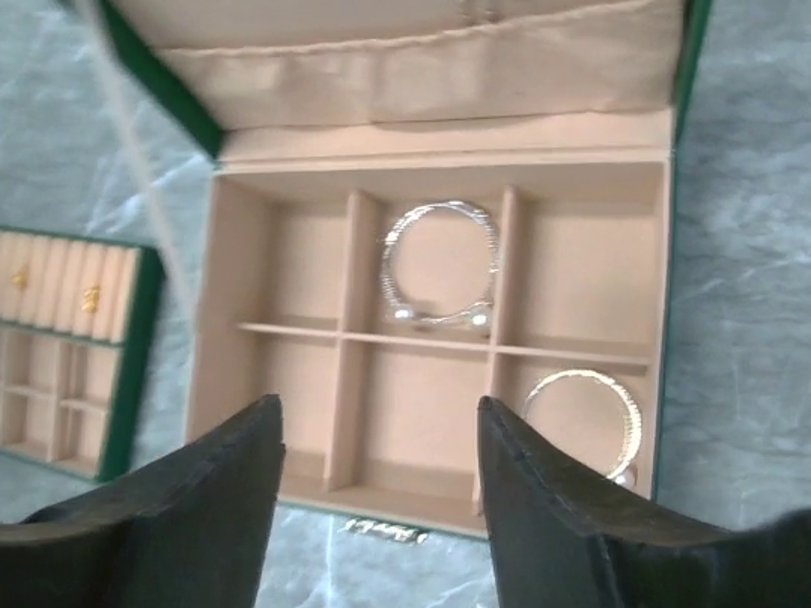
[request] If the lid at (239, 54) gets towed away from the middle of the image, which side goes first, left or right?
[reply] Left
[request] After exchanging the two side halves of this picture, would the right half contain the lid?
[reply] Yes
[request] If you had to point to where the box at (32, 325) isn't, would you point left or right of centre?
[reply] Right
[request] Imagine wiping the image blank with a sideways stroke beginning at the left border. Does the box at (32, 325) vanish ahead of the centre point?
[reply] Yes
